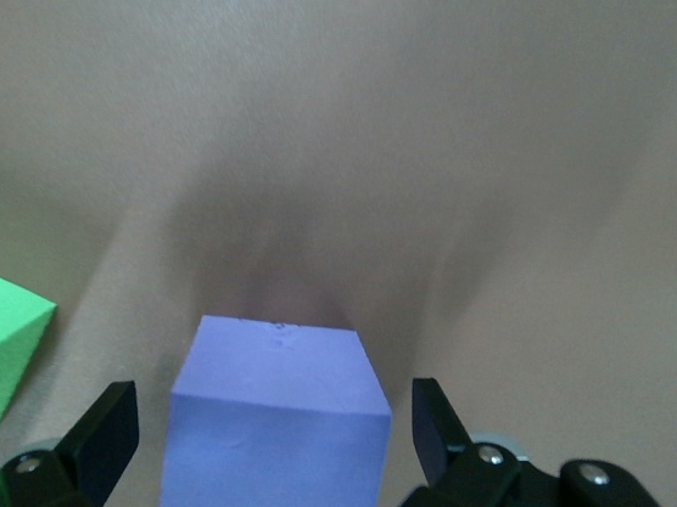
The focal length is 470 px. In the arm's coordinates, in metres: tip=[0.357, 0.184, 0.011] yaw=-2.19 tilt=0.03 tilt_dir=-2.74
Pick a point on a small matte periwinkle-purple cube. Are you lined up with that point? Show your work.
Small matte periwinkle-purple cube: at (280, 418)
Going straight down, the gripper lands at: (274, 388)
Error right in the image ≈ 0.003 m
Error up in the image ≈ 0.012 m, after correcting for the viewing angle (in raw pixels, the point is below the landing spot)
Image right, in the arm's axes = (cos(yaw), sin(yaw)) = (cos(-2.19), sin(-2.19)) = (-0.580, -0.814)
Image up, in the arm's axes = (-sin(yaw), cos(yaw)) = (0.814, -0.580)
Move = error right · image right + error up · image up = 0.003 · (-0.580, -0.814) + 0.012 · (0.814, -0.580) = (0.008, -0.009) m
Goal = tip + move = (0.357, 0.184) + (0.008, -0.009) = (0.365, 0.175) m
Distance to move = √(0.008² + (-0.009)²) = 0.012 m
Lined up (within 0.02 m)? 0.012 < 0.02, so yes
